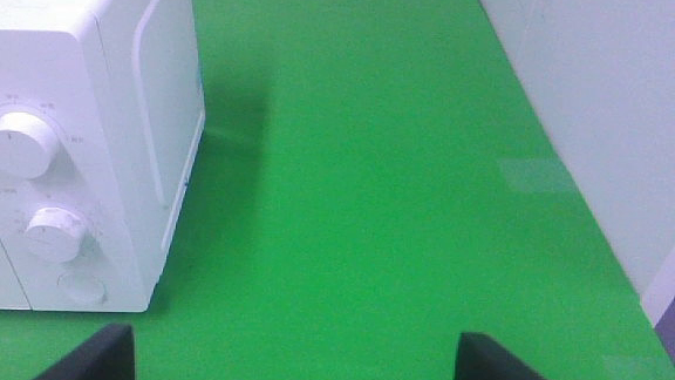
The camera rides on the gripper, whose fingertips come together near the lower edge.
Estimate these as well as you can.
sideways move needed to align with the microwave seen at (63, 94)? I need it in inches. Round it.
My estimate is 5 inches left.
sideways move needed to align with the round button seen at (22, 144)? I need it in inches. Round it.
My estimate is 6 inches left.
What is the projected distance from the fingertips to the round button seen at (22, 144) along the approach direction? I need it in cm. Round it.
Still 23 centimetres.
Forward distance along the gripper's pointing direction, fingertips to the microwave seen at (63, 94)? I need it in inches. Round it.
Still 9 inches.
